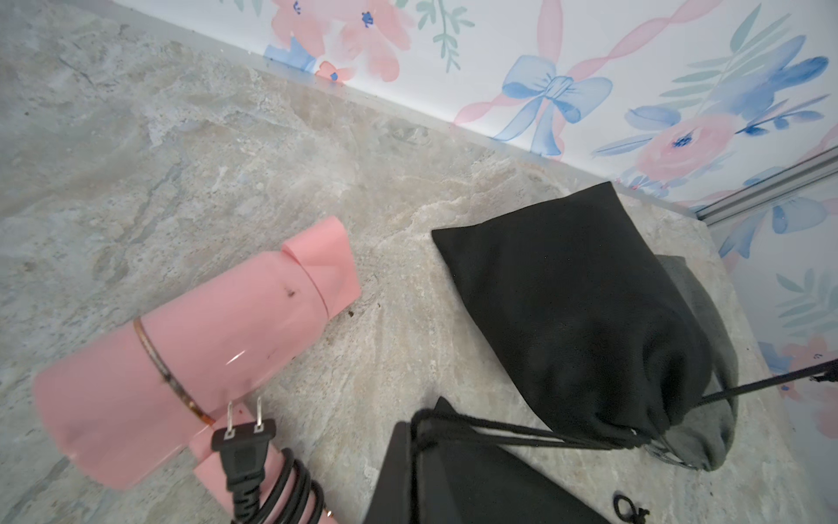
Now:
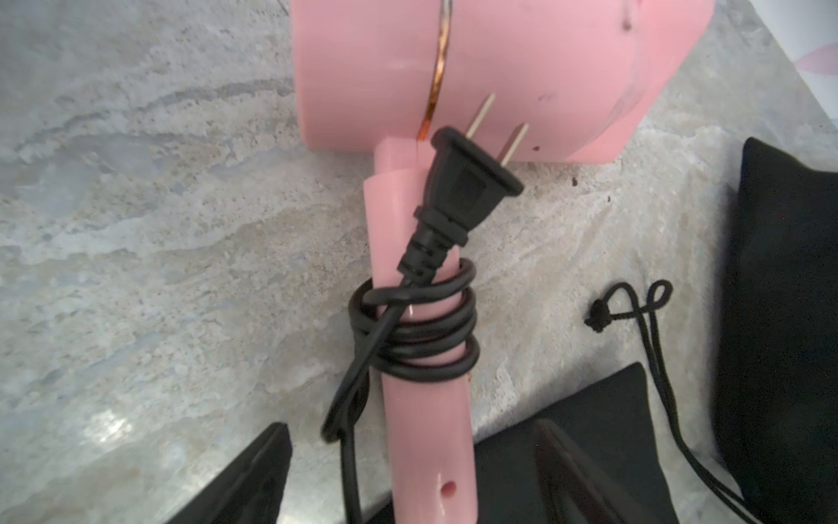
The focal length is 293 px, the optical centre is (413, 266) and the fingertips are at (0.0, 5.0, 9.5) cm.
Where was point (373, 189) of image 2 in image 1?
[200, 473]
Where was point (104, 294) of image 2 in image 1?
out of view
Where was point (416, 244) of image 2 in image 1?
[236, 500]
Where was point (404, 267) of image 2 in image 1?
[238, 517]
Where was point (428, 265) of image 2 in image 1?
[249, 506]
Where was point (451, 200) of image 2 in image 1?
[239, 470]
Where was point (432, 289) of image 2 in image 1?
[262, 511]
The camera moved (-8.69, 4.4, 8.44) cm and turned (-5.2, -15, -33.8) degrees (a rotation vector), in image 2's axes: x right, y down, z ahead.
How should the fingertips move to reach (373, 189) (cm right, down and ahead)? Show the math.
Same point in image 1: (200, 473)
Lens distortion: small
Corrected for the turn = (200, 473) rotated by (5.2, 15, 33.8) degrees = (249, 306)
Shift in x = 249 - 373 = -124 px
Pixels from centre = 249 - 413 = -164 px
Depth = (focal length * move right - pixels from centre * move ahead) / shift = (293 * (-8.69) - (-164) * 8.44) / (-124) = (-2546.17 - (-1384.16)) / (-124) = -1162.01 / (-124) = 9.4 cm
Right of the camera: about -1.3 cm
Down from the camera: about -2.3 cm
From the fingertips = (right, down, depth) - fingertips = (-1.3, -2.3, 9.4) - (0.0, 5.0, 9.5) = (-1.3, -7.3, -0.1) cm
Is that point where the fingertips would close? no
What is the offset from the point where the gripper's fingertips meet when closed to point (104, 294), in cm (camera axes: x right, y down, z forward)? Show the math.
Same point in image 1: out of view, so can't triangulate
Depth by eye: about 10.5 cm
Right of the camera = (x - centre x) * depth / focal length = (104 - 413) * 10.5 / 293 = -11.1 cm
Down from the camera = (y - centre y) * depth / focal length = (294 - 266) * 10.5 / 293 = 1.0 cm
From the fingertips = (right, down, depth) - fingertips = (-11.1, 1.0, 10.5) - (0.0, 5.0, 9.5) = (-11.1, -4.0, 1.0) cm
Is that point where the fingertips would close? no
